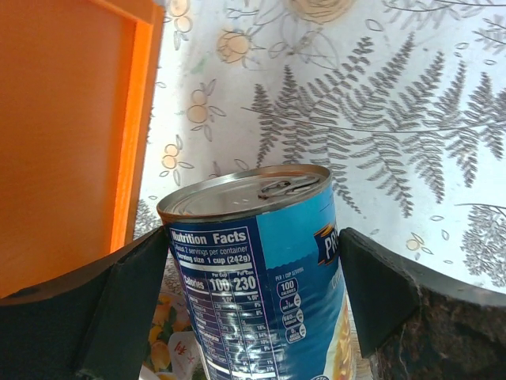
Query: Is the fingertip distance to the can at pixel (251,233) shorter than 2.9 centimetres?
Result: nope
